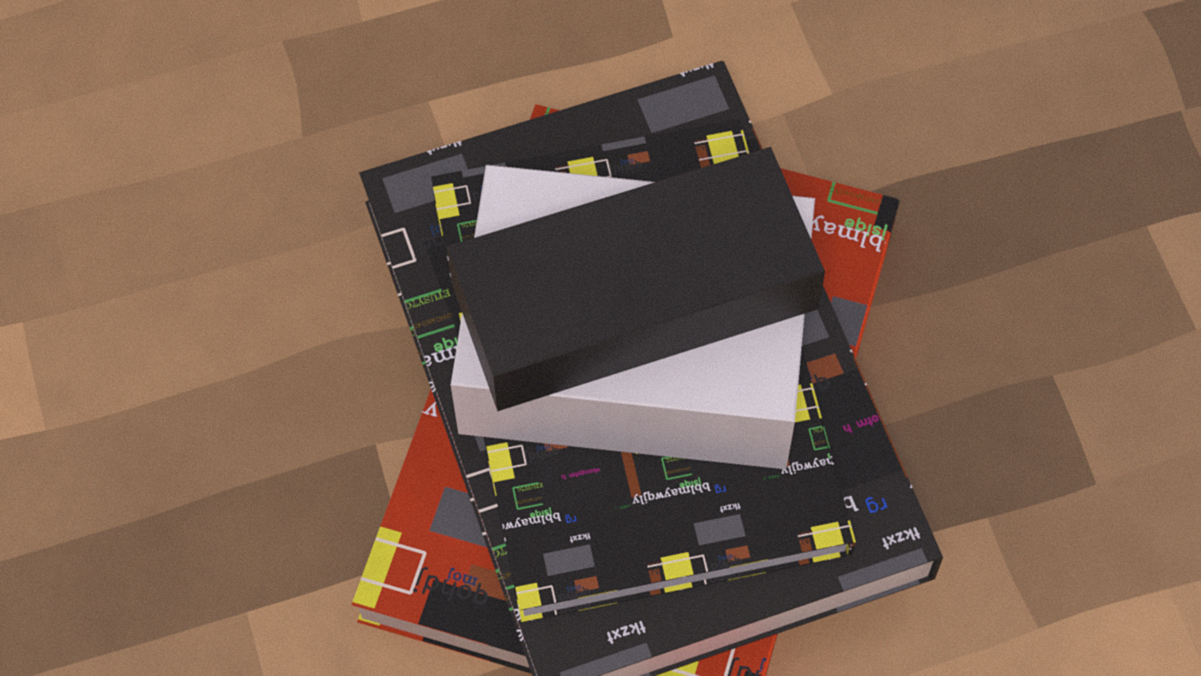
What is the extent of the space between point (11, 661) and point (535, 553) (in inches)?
8.97

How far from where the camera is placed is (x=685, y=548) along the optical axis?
2.946ft

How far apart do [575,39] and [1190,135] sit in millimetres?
284

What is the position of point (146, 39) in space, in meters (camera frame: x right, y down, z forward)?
(-0.211, -0.139, 1.076)

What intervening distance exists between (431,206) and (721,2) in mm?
193

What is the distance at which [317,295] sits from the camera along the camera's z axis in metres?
1.019

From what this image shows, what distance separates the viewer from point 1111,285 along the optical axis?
1019 mm

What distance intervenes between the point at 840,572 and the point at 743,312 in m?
0.119

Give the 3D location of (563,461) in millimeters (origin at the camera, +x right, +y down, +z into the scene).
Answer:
(-15, 49, 914)

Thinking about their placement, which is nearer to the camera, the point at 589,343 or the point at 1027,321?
the point at 589,343

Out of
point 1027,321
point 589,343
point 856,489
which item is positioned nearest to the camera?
point 589,343

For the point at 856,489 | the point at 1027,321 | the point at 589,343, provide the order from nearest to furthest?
the point at 589,343 < the point at 856,489 < the point at 1027,321

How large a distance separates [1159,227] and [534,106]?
28.3 centimetres

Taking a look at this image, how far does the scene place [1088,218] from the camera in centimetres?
103.3

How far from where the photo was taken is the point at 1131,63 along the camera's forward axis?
1068mm

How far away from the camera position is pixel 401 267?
3.177 ft

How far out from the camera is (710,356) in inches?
34.58

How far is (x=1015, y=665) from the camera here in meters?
0.946

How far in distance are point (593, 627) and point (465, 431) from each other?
9.2cm

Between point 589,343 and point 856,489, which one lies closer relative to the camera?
point 589,343

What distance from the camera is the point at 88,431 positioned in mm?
992

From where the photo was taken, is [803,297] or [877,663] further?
[877,663]

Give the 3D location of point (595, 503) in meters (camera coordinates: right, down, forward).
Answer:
(-0.002, 0.065, 0.906)
